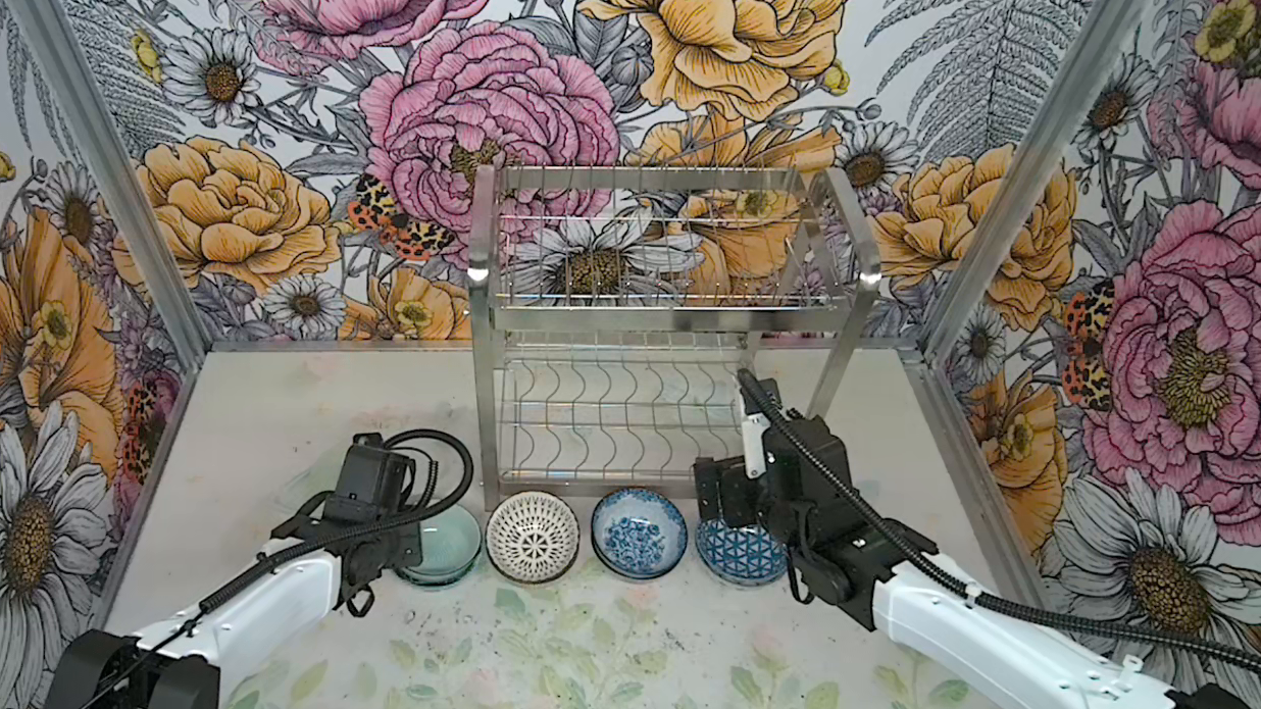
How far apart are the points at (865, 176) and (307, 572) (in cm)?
89.1
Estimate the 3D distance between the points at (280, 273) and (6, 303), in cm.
39.6
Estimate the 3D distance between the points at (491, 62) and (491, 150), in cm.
11.3
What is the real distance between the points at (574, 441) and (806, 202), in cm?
42.2
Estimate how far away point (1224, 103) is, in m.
0.760
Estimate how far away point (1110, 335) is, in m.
0.912
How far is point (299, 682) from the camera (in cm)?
88.5
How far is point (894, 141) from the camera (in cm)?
101.6
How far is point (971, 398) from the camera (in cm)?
120.1
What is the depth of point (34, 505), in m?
0.866
